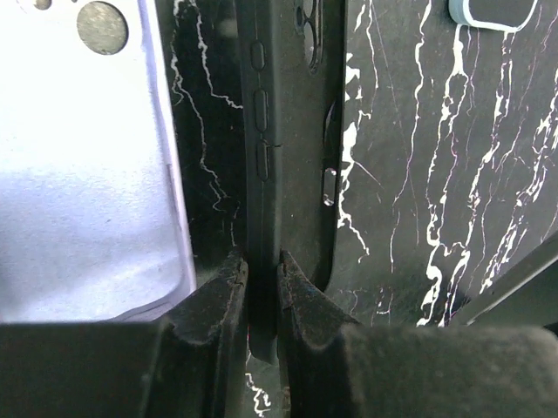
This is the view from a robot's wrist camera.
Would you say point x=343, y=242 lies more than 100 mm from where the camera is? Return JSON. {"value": true}
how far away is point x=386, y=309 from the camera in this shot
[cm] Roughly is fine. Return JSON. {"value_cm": 30}
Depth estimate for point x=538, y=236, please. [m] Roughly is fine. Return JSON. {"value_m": 0.44}
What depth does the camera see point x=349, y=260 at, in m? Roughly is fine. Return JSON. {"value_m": 0.25}
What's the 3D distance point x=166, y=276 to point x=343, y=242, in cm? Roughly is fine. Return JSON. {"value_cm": 11}
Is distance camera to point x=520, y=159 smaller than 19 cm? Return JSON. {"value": false}
